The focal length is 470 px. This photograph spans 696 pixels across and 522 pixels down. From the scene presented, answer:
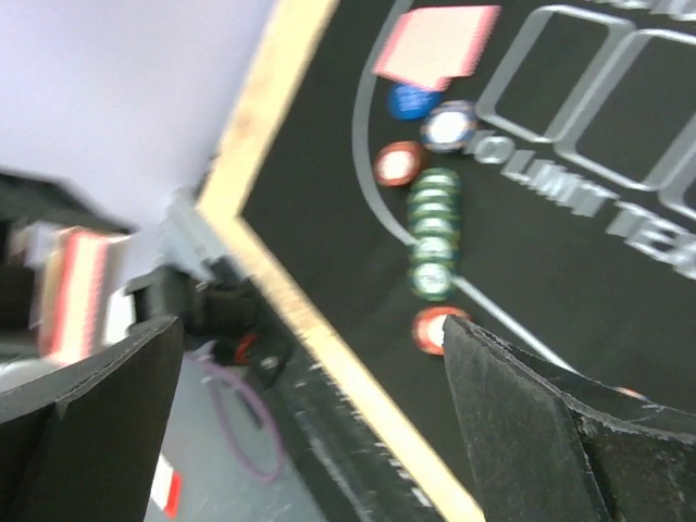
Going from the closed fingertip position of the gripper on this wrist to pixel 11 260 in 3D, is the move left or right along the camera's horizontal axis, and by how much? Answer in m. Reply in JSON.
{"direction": "left", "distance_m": 0.193}

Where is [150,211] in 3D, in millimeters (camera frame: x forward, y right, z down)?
(771, -331, -83)

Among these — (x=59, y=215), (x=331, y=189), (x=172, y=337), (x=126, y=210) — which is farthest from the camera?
(x=126, y=210)

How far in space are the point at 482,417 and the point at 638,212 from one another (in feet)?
0.88

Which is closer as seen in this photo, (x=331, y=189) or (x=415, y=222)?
(x=415, y=222)

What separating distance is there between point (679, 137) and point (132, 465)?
35.4 centimetres

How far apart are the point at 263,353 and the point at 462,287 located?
0.27 m

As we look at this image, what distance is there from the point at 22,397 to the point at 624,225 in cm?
35.0

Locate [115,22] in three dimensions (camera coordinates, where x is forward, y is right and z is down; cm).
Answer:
(59.2, -30.2, -31.0)

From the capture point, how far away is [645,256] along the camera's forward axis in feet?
1.04

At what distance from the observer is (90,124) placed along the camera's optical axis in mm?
644

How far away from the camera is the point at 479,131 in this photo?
40.9 cm

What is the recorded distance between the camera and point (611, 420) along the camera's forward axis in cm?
7.5

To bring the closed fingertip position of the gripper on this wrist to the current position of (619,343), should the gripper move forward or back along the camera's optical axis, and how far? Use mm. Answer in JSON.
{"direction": "forward", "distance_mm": 173}

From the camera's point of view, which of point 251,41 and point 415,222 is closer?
point 415,222

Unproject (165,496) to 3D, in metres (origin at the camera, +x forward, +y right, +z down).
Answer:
(0.696, -0.279, 0.361)

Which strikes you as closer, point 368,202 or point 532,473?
point 532,473

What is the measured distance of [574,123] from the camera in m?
0.36

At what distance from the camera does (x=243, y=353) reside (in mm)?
586

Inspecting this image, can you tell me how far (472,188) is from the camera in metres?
0.41

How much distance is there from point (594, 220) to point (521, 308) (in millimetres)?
80

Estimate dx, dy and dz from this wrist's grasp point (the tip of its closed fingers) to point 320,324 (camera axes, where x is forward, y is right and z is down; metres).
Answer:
(0.368, -0.018, 0.041)

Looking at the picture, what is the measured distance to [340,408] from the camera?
478 mm

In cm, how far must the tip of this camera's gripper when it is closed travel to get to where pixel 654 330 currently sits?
26.1

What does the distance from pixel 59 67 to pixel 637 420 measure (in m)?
0.71

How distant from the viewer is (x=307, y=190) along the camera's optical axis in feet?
1.82

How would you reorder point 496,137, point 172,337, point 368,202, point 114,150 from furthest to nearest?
point 114,150
point 368,202
point 496,137
point 172,337
